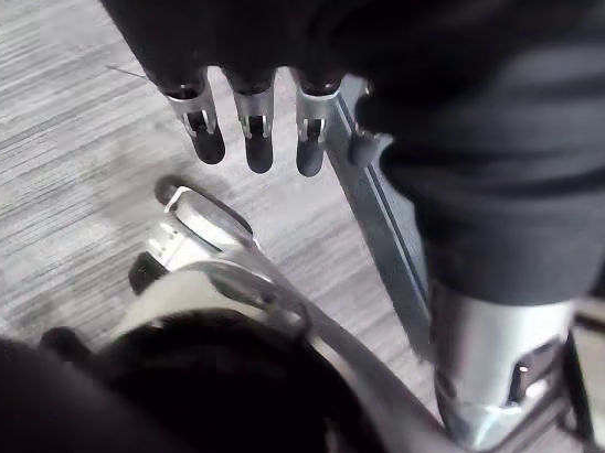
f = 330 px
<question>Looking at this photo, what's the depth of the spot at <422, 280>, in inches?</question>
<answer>Its depth is about 22.5 inches.</answer>
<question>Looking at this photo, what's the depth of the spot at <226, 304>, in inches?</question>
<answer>Its depth is about 5.9 inches.</answer>
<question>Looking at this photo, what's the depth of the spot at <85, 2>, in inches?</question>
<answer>Its depth is about 19.8 inches.</answer>
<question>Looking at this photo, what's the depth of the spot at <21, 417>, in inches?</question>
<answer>Its depth is about 2.5 inches.</answer>
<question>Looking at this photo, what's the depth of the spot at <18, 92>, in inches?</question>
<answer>Its depth is about 19.0 inches.</answer>
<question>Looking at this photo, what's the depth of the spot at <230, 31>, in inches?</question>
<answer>Its depth is about 3.0 inches.</answer>
